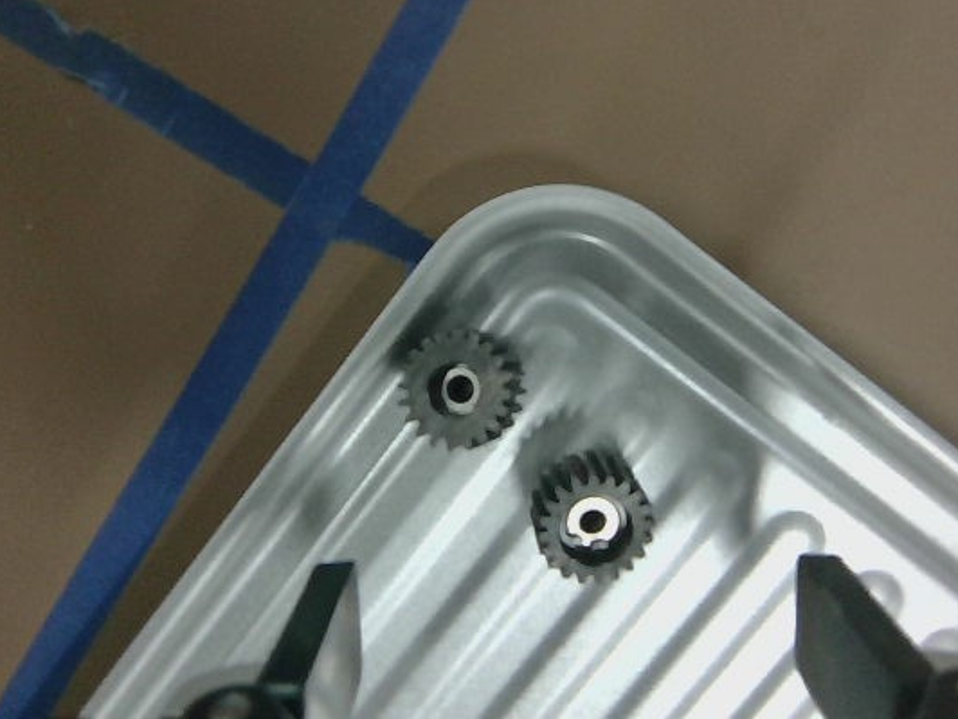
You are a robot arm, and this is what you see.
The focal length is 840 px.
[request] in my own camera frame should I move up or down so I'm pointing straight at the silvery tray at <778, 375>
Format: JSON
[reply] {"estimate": "up"}
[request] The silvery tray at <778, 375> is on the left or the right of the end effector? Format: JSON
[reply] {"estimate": "right"}
